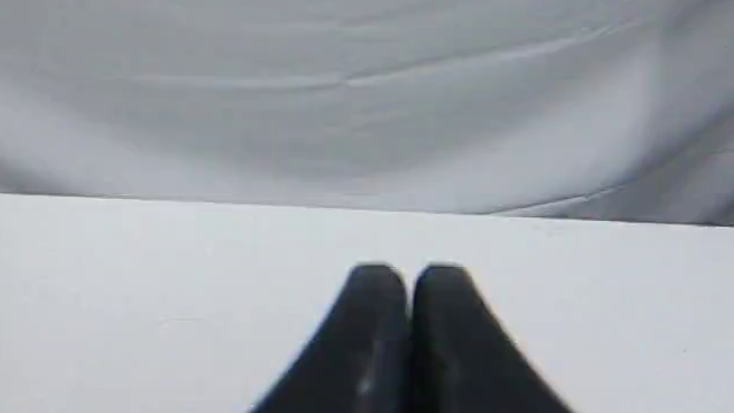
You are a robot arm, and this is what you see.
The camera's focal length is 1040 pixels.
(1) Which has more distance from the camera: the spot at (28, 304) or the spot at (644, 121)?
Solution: spot at (644, 121)
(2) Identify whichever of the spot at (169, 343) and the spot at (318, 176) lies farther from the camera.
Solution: spot at (318, 176)
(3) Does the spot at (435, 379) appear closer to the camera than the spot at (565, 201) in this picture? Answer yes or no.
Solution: yes
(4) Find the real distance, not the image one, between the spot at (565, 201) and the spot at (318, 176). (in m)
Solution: 0.31
